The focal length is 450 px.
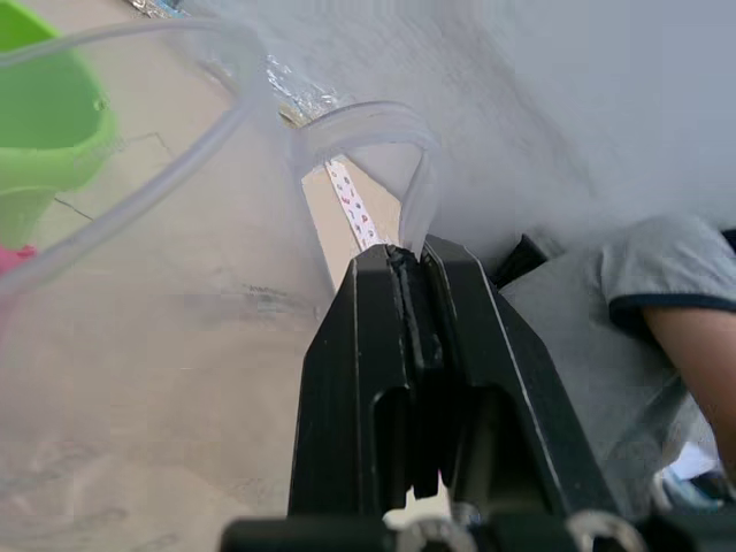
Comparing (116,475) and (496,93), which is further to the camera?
(496,93)

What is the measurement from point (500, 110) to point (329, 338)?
66.8 cm

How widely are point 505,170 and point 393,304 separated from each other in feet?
2.349

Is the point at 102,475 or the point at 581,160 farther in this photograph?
the point at 581,160

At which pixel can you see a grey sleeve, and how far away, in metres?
[660, 269], 0.546 metres

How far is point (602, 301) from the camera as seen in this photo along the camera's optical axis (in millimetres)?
602

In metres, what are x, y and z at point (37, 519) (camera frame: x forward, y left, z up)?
(0.194, 0.144, -0.108)

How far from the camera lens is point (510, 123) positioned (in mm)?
668

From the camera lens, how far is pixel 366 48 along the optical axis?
0.580m

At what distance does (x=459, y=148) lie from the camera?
69.4cm

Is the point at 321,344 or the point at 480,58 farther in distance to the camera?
the point at 480,58

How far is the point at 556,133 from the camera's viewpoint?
68.1cm

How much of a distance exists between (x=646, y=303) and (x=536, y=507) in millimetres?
566

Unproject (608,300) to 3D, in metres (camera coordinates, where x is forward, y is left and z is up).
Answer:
(0.584, -0.314, -0.037)

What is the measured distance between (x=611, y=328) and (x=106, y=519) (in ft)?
1.914

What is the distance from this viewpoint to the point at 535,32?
575mm

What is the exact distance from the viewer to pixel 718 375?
452 millimetres

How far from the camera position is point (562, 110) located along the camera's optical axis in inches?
25.69
